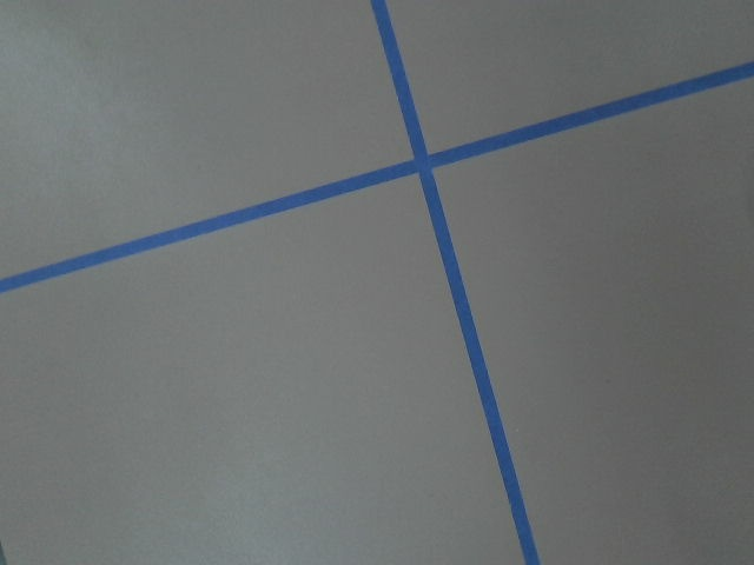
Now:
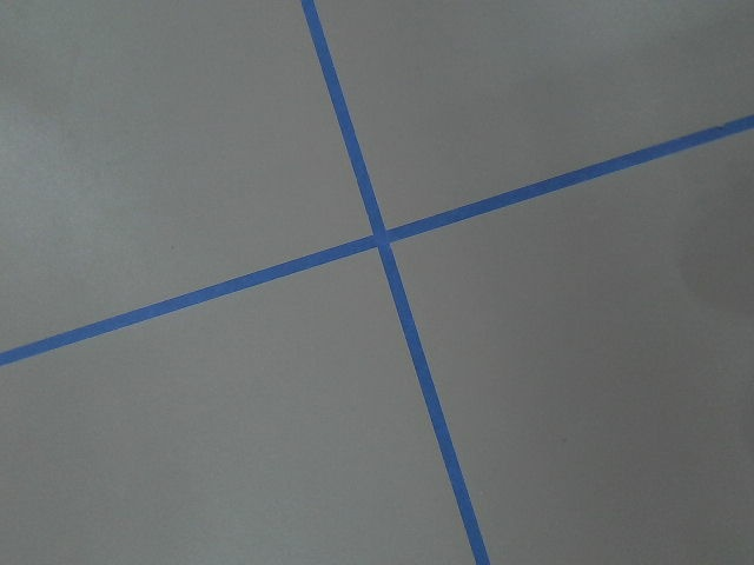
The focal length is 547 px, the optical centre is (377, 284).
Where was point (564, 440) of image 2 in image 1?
[608, 382]
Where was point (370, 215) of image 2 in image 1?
[412, 139]
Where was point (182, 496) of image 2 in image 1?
[209, 425]
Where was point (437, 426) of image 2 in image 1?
[475, 363]
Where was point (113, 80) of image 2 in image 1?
out of view
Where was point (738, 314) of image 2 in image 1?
out of view
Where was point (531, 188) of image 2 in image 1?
[589, 112]
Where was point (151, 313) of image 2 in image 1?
[176, 237]
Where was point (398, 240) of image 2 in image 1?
[441, 166]
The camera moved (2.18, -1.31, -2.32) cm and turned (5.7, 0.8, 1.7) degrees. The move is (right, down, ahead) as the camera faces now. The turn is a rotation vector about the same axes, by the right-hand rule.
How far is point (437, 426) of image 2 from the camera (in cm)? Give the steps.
In image 1: (475, 363)
Lens distortion: small
Corrected for the turn = (475, 363) rotated by (-5.7, -0.8, -1.7) degrees = (472, 416)
Shift in x = 472 − 437 = 35 px
Pixels from centre = 472 − 377 = 95 px
Depth = (focal length × move right − pixels from centre × move ahead) ÷ shift = (547 × 2.18 − 95 × (-2.32)) ÷ 35 = (1192.46 − (-220.4)) ÷ 35 = 1412.86 ÷ 35 = 40.4 cm
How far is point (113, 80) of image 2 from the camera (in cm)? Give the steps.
In image 1: out of view, so can't triangulate
Depth ≈ 44.6 cm
